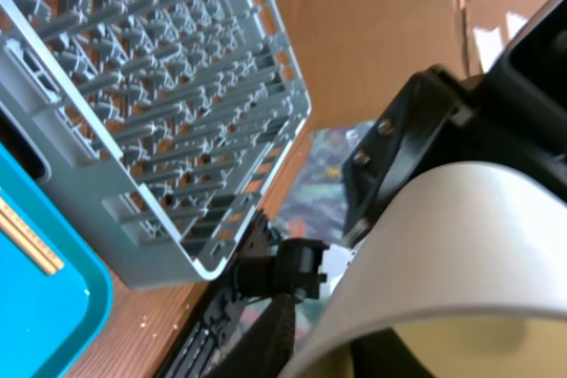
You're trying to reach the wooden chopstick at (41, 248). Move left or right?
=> left
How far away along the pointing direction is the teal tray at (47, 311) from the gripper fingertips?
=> approximately 0.152 metres
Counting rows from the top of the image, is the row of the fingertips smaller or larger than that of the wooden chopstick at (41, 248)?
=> larger
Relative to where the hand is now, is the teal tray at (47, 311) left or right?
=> left
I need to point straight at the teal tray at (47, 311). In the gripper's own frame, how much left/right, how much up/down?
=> 0.246 metres to the left, 0.158 metres down
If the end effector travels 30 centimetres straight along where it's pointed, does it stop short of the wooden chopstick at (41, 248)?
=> nope
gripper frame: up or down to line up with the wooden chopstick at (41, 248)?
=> down
